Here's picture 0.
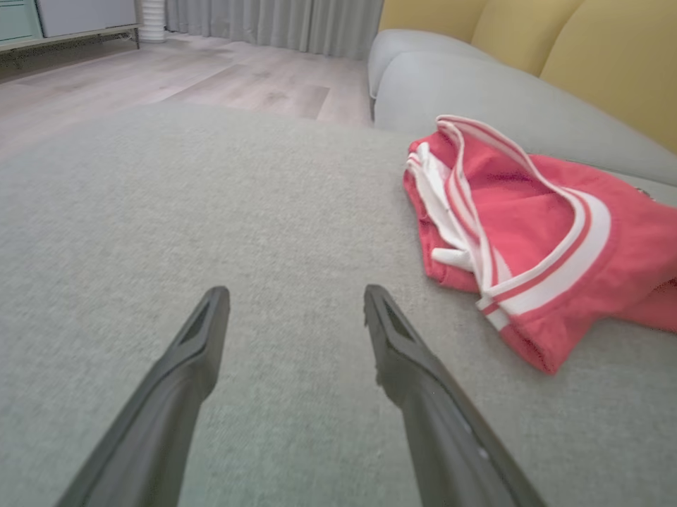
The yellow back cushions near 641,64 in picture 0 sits 980 millimetres from the camera.
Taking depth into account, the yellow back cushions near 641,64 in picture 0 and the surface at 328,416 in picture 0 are 1292 millimetres apart.
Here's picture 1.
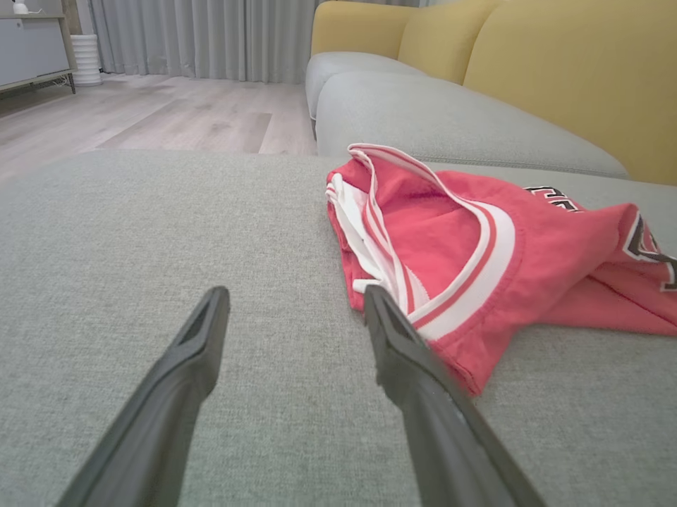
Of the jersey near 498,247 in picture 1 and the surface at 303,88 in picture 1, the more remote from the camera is the surface at 303,88 in picture 1.
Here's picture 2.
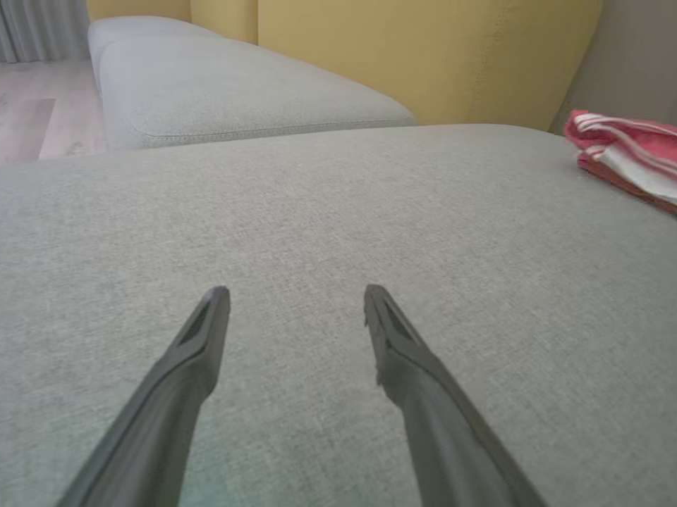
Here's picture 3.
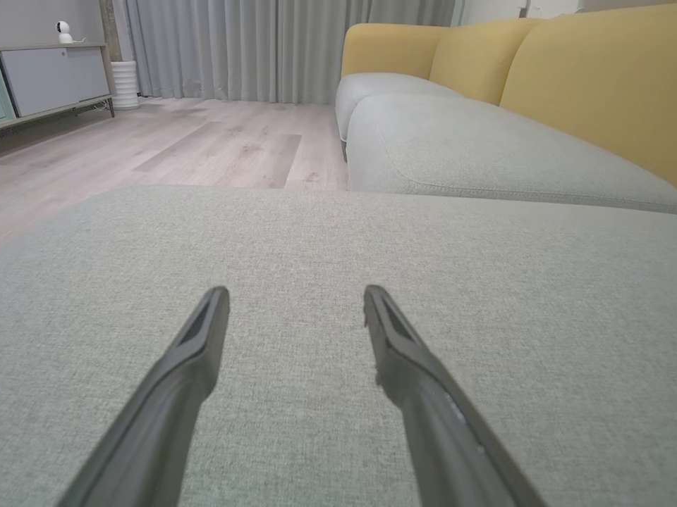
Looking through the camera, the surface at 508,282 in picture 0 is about 179 millimetres away.
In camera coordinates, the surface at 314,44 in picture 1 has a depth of 2633 millimetres.
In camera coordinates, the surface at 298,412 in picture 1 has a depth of 151 millimetres.
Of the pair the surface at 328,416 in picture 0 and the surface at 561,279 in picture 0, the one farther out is the surface at 561,279 in picture 0.
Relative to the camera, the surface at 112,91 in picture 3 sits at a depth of 2403 millimetres.
